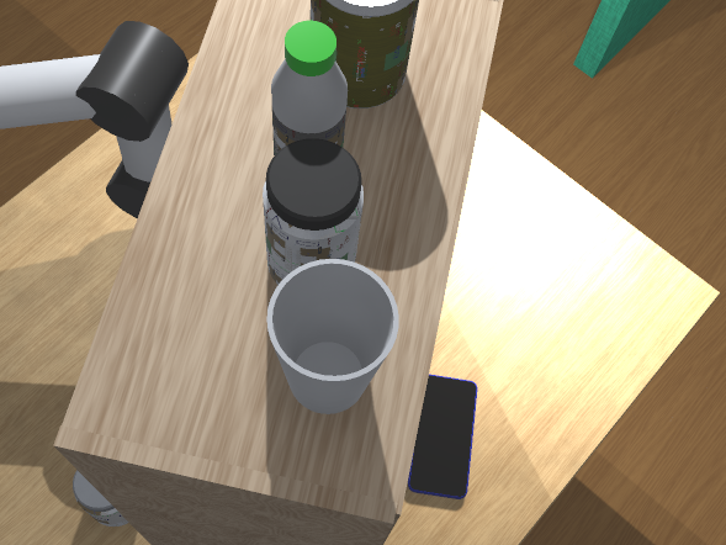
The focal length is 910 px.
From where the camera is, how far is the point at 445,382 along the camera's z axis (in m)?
1.13

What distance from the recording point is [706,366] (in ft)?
6.76

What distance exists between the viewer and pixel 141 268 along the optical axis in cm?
62.2

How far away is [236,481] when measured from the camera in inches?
22.21

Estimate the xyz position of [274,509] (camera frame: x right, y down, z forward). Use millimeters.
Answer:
(-59, 158, 604)

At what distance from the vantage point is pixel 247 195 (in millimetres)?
651

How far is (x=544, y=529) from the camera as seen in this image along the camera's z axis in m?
1.88

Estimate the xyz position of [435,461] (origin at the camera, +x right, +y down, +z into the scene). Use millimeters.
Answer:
(87, 227, 1084)

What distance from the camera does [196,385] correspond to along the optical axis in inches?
23.20

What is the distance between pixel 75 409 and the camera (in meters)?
0.58

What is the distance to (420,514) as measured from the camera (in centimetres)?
106.4

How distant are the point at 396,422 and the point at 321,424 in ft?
0.16

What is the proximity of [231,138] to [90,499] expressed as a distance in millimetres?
478

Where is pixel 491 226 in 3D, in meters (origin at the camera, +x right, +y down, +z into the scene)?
(0.174, -0.062, 1.235)

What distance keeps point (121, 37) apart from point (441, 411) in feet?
1.86

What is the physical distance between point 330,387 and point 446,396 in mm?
631
